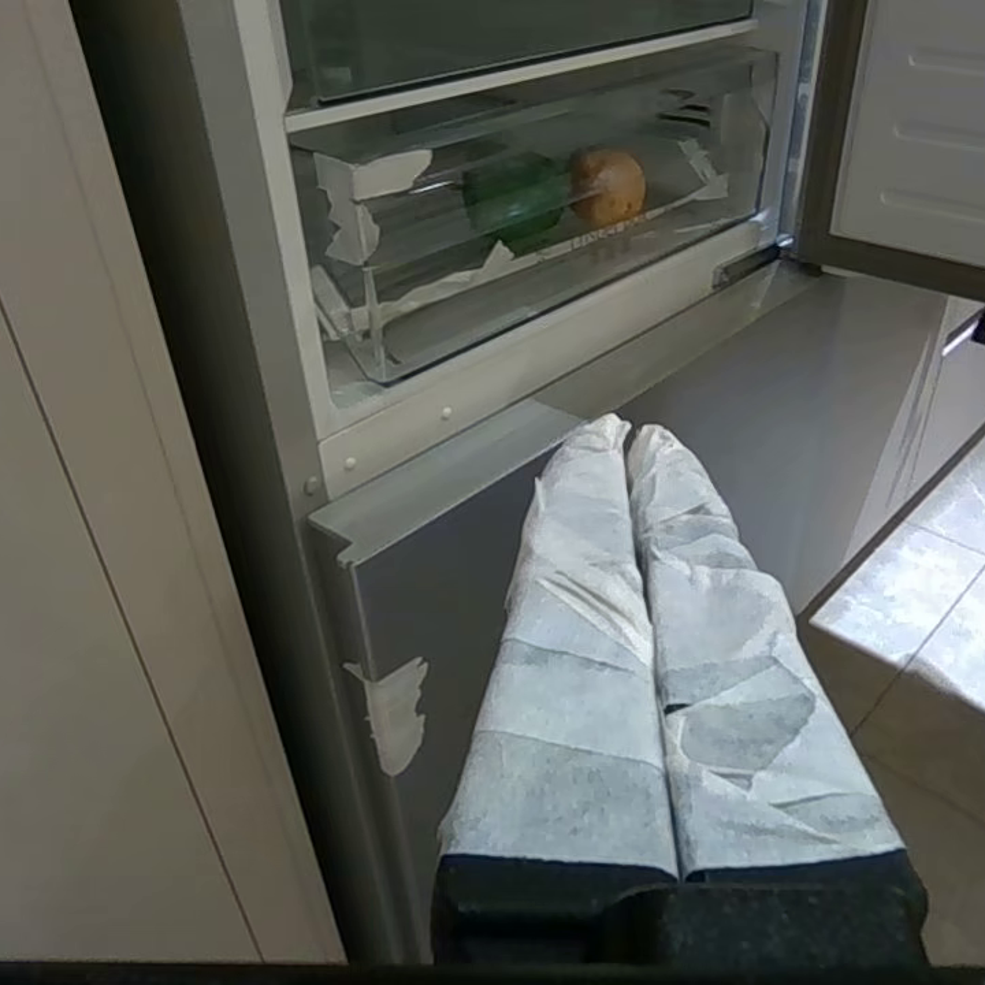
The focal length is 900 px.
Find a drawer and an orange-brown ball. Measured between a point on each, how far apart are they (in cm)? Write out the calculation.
Drawer: pixel (546, 220), depth ~ 65.0 cm
Orange-brown ball: pixel (608, 185), depth ~ 69.3 cm
Offset in the image plane ~ 6.4 cm
Depth offset = 69.3 - 65.0 = 4.3 cm
Distance = sqrt(offset in the image plane**2 + depth offset**2) = sqrt(6.4**2 + 4.3**2) = 7.7 cm
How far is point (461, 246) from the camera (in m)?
0.586
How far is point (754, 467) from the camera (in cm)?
88.8
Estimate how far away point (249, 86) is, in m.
0.427
